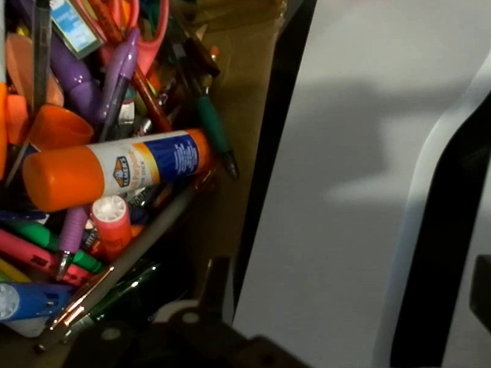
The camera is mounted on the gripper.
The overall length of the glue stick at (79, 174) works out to 98 mm.
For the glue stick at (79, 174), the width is 25 mm.
